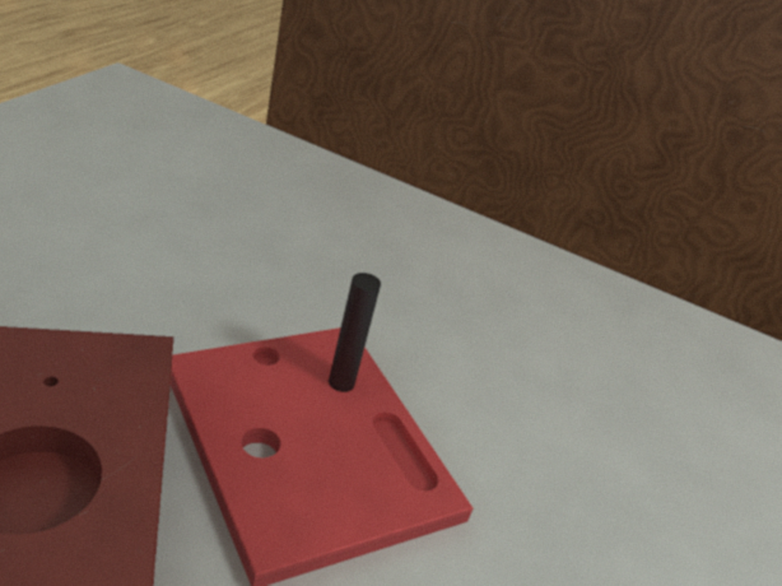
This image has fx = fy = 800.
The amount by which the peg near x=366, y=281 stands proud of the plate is 0.06 metres.
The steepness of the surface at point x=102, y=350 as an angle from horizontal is 0°.
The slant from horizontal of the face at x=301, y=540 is 0°.
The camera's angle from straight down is 55°.
